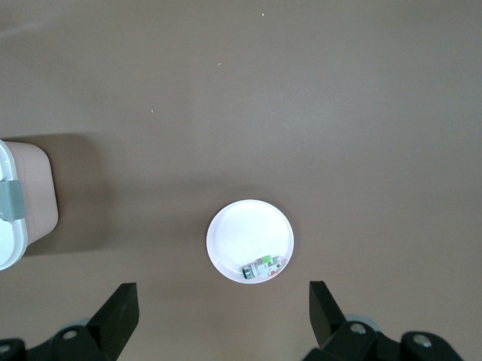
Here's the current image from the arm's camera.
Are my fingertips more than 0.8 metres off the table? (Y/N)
N
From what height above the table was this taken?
0.610 metres
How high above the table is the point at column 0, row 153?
0.152 metres
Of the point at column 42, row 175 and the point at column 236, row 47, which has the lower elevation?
the point at column 236, row 47
